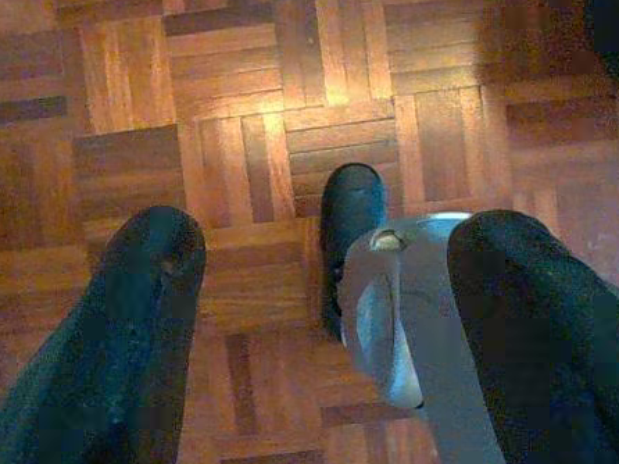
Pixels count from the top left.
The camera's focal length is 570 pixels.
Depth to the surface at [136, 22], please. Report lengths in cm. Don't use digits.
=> Sixty-two centimetres.
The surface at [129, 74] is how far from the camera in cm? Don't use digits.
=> Sixty-three centimetres.
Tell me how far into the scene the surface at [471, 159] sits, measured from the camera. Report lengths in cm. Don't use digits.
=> Sixty-four centimetres.
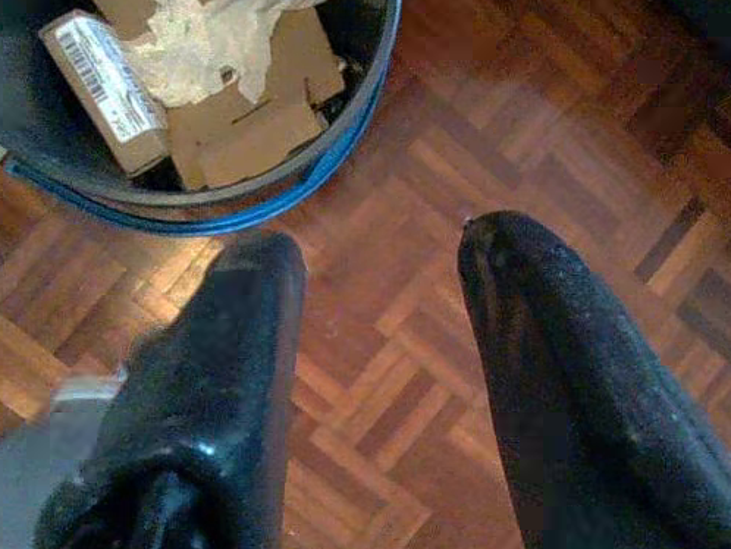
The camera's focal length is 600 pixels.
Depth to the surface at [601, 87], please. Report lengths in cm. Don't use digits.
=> Sixty-five centimetres.
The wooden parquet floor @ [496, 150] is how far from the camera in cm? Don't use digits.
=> Sixty-five centimetres.
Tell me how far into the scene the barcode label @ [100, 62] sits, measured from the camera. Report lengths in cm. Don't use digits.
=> Forty-five centimetres.
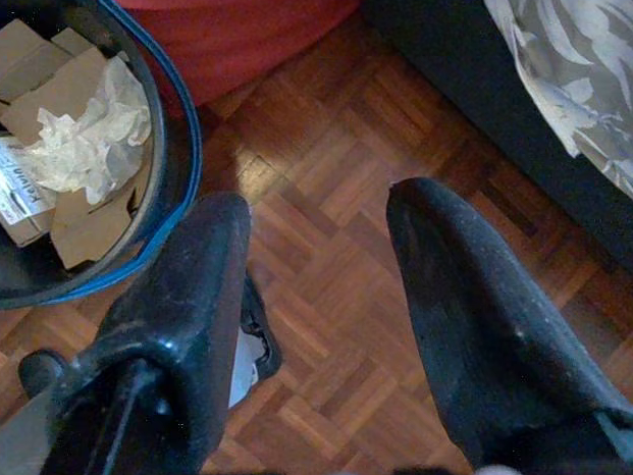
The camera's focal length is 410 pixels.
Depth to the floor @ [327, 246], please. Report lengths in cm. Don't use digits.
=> Sixty-four centimetres.
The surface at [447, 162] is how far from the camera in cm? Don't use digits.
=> Sixty-three centimetres.
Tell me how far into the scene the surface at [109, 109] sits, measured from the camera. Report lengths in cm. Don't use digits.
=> Forty-five centimetres.
